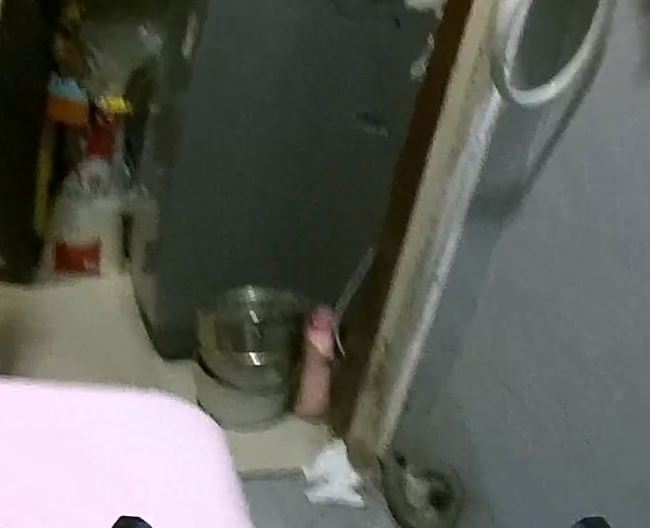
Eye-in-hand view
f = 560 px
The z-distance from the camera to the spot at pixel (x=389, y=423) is 99.1 cm.
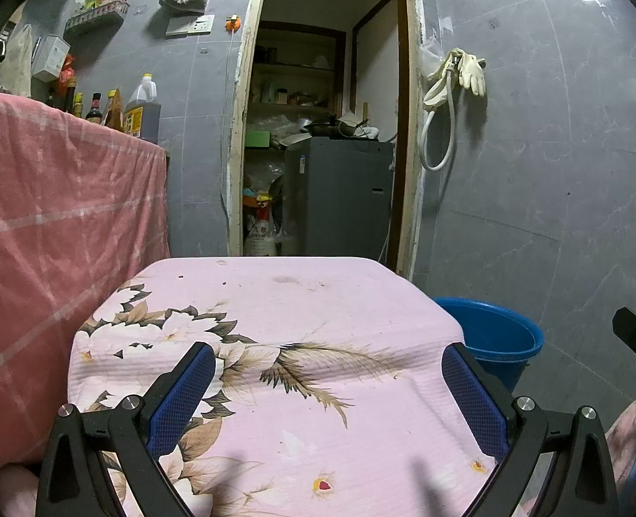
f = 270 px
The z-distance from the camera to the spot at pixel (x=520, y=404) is 5.7 cm.
